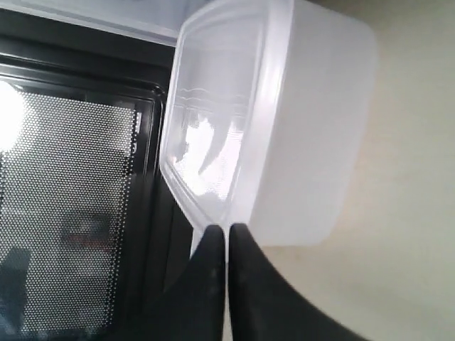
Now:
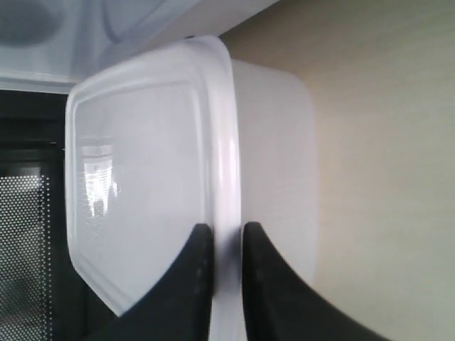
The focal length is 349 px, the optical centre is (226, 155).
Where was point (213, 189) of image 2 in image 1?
[252, 112]
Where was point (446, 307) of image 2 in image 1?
[438, 245]
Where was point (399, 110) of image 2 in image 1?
[433, 70]
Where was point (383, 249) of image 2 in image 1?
[397, 194]
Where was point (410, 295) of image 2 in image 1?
[411, 234]
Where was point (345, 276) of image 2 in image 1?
[362, 219]
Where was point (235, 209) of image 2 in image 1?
[267, 130]
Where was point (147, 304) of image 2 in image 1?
on the gripper
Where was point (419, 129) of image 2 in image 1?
[446, 87]
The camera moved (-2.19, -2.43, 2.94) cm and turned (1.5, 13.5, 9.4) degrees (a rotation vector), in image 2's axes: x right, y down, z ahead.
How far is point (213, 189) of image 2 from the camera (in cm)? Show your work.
In image 1: (252, 112)
Lens distortion: small
With the camera's turn undone = (252, 112) rotated by (-1.5, -13.5, -9.4) degrees = (163, 124)
Shift in y = 124 − 189 = -65 px
Pixels from centre = 124 − 155 = -31 px
Depth = (focal length × move down − pixels from centre × move ahead) / shift = (349 × (-2.43) − (-31) × 2.94) / (-65) = (-848.07 − (-91.14)) / (-65) = -756.93 / (-65) = 11.6 cm
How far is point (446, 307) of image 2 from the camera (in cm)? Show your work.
In image 1: (438, 245)
Lens distortion: small
With the camera's turn undone = (438, 245) rotated by (-1.5, -13.5, -9.4) degrees = (350, 219)
Shift in x = 350 − 446 = -96 px
Pixels from centre = 350 − 226 = 124 px
Depth = (focal length × move right − pixels from centre × move ahead) / shift = (349 × (-2.19) − 124 × 2.94) / (-96) = (-764.31 − 364.56) / (-96) = -1128.87 / (-96) = 11.8 cm
